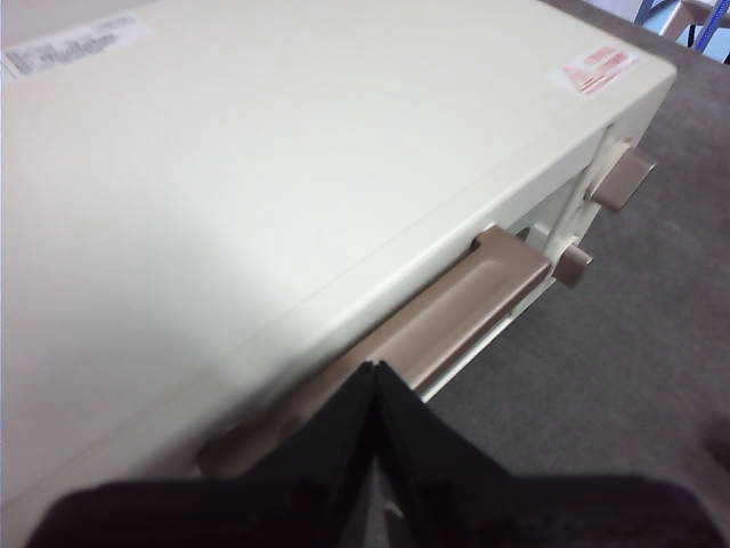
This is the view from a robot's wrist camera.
- What is the remaining forward travel for the fingers to reach the brown handle seen at (439,324)?
- Around 4.9 centimeters
- How far do I need to slide sideways to line up with the brown handle seen at (439,324)?
- 2.1 centimeters right
